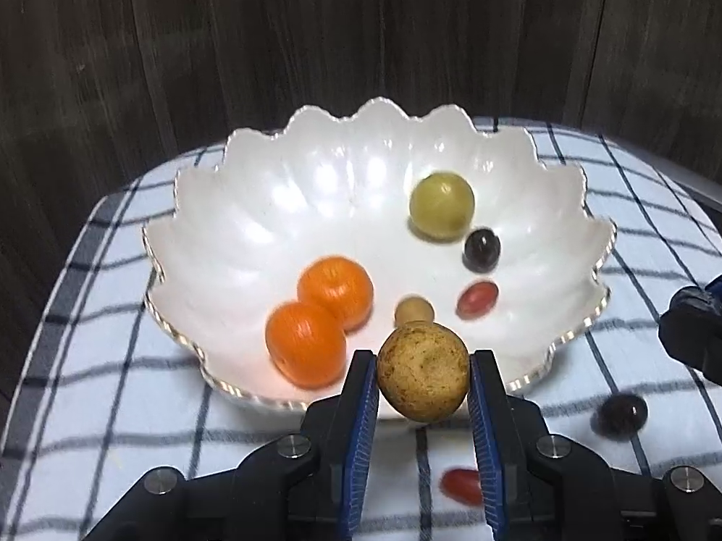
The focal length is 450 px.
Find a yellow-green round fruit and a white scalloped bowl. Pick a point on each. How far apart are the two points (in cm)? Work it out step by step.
Yellow-green round fruit: at (441, 200), depth ~ 30.3 cm
White scalloped bowl: at (304, 193), depth ~ 34.2 cm
Gap in the image plane ~ 10.6 cm
Depth gap = 34.2 - 30.3 = 3.9 cm
Distance = sqrt(gap in the image plane**2 + depth gap**2) = sqrt(10.6**2 + 3.9**2) = 11.3 cm
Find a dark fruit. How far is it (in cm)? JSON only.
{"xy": [622, 416], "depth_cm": 20.6}
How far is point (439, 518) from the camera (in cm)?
18.5
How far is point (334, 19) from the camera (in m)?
0.63
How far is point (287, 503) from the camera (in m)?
0.07
